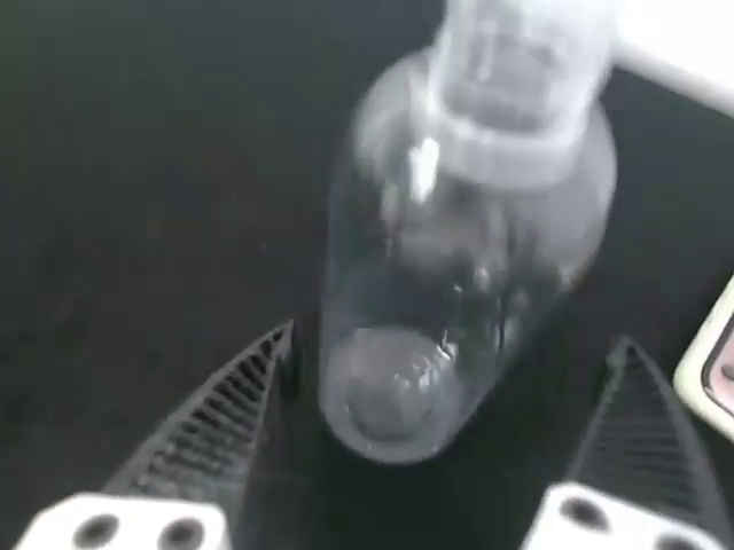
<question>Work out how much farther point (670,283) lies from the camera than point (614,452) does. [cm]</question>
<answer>roughly 7.8 centimetres</answer>
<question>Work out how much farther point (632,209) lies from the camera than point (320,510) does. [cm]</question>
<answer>roughly 6.2 centimetres</answer>
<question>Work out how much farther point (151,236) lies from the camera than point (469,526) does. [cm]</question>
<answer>roughly 4.2 centimetres</answer>
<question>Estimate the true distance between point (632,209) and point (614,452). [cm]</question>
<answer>roughly 12.1 centimetres</answer>
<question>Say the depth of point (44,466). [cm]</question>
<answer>roughly 12.2 centimetres</answer>
